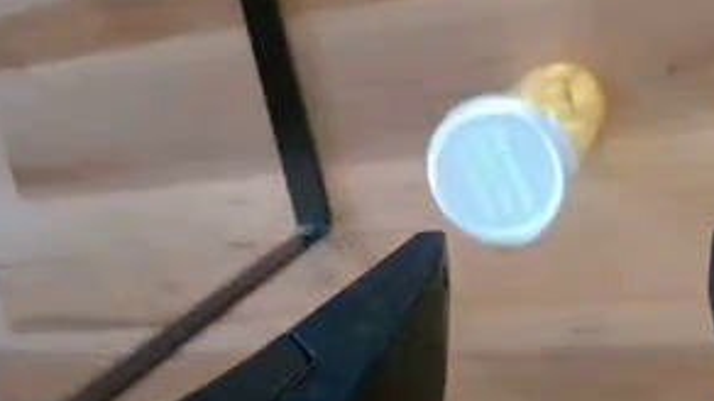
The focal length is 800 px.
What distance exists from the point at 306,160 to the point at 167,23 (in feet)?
0.192

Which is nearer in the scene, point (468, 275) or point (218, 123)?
point (468, 275)

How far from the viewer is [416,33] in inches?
8.42

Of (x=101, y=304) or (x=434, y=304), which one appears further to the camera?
(x=101, y=304)

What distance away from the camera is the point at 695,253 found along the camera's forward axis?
200 millimetres

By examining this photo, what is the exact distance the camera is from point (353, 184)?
0.778ft

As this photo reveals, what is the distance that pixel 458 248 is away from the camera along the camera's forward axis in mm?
229

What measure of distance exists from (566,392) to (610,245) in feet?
0.158

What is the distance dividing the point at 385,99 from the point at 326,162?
0.092 ft

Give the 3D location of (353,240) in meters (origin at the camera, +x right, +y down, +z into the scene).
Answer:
(0.000, 0.012, 0.243)

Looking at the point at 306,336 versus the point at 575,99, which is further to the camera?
the point at 575,99

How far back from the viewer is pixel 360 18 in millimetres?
220

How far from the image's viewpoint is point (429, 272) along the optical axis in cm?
9.0

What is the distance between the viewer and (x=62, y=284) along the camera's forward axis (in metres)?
0.299

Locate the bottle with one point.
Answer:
[502, 169]

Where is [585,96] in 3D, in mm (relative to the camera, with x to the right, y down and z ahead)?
(58, -26, 194)

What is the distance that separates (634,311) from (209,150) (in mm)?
136

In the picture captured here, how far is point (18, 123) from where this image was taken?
0.932ft
